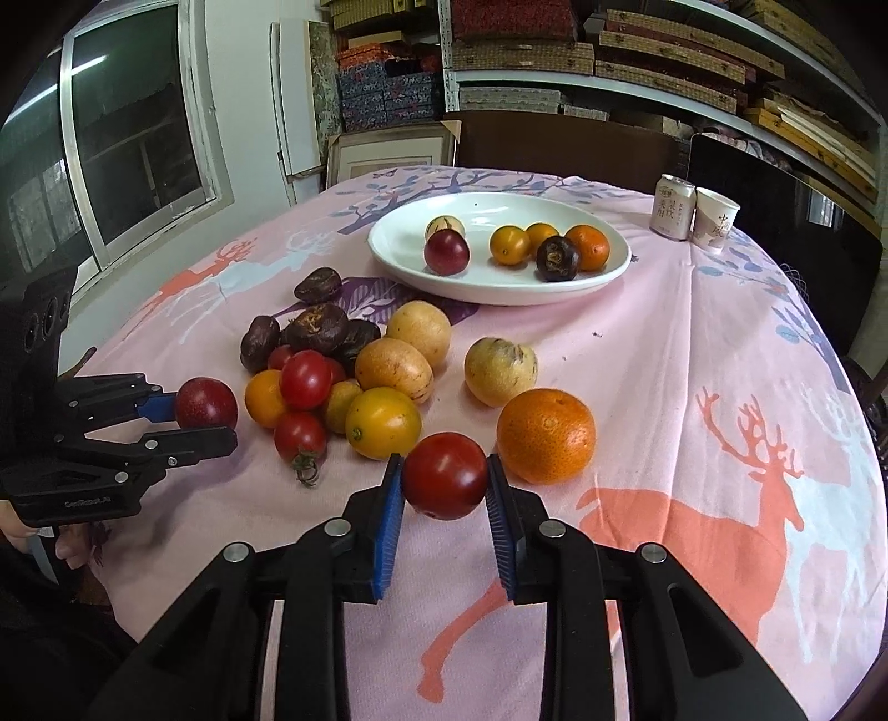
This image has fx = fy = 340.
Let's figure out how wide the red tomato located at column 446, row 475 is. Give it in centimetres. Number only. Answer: 2.9
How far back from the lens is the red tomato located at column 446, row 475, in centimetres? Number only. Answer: 10.7
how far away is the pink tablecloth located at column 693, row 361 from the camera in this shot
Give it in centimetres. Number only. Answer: 20.8
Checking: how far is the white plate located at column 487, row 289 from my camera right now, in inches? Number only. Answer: 8.9
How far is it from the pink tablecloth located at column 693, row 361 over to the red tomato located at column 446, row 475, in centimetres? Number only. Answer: 21.5
